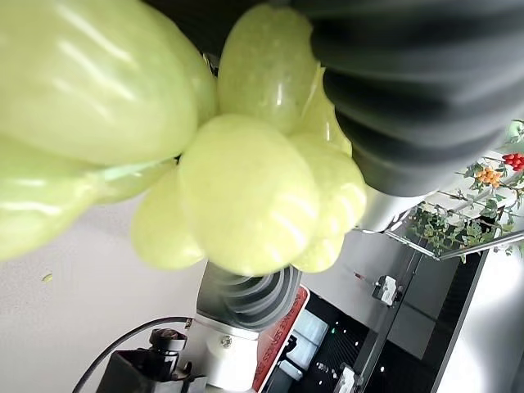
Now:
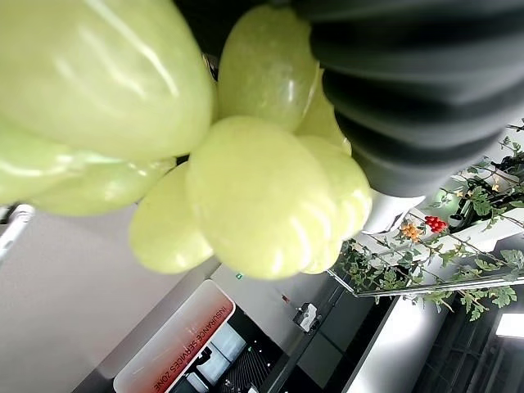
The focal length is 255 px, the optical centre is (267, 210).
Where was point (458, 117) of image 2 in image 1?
on the gripper
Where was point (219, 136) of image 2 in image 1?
moved
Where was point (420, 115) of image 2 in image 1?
on the gripper
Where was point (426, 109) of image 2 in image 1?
on the gripper
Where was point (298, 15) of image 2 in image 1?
on the gripper
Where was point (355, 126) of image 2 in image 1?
on the gripper
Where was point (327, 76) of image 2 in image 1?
on the gripper
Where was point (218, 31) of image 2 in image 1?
on the gripper
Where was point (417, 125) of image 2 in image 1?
on the gripper
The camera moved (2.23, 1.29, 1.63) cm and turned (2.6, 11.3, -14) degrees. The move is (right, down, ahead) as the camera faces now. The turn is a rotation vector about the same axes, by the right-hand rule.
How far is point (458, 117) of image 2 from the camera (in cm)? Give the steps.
Match in image 1: it moves with the camera, so can't triangulate
Depth ≈ 6.0 cm
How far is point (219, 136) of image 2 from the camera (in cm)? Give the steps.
Match in image 1: it moved, so can't triangulate
Depth ≈ 6.3 cm
